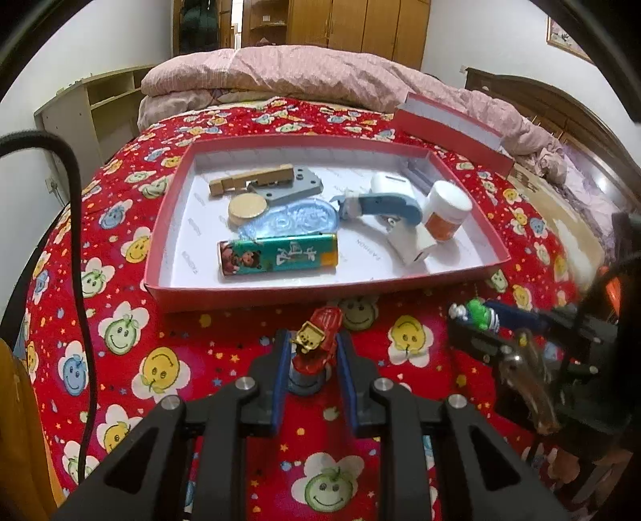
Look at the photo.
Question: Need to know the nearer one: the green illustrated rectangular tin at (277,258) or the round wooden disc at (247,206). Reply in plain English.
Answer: The nearer one is the green illustrated rectangular tin.

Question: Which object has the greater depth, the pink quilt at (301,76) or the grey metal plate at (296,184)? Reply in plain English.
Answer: The more distant is the pink quilt.

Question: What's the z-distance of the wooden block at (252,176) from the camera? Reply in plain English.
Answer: It's about 19.6 centimetres away.

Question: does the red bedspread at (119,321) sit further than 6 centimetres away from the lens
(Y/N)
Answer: Y

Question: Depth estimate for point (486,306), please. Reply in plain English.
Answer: Point (486,306) sits about 15.5 centimetres away.

